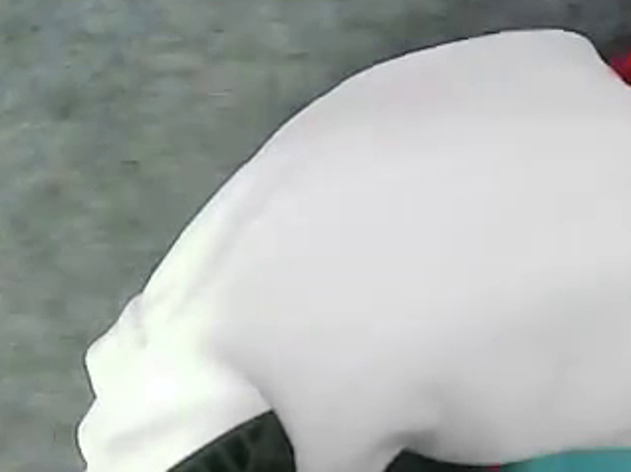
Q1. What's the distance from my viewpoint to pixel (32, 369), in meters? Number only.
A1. 0.263

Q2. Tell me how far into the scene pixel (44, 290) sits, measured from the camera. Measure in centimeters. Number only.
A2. 26.5

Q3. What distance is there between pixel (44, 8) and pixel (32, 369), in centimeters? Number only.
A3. 10.6

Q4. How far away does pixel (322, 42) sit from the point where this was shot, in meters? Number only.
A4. 0.269

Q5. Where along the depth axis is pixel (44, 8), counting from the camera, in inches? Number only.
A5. 10.9

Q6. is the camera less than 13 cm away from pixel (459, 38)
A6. No

